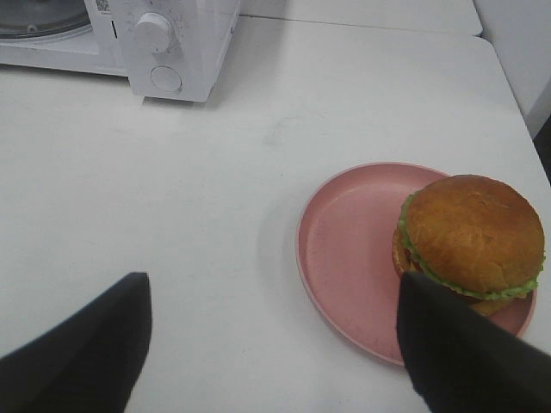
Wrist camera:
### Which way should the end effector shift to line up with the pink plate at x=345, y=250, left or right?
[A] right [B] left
A

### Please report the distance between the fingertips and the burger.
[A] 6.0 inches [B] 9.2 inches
B

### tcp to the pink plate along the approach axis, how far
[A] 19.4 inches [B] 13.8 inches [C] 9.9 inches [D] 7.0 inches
C

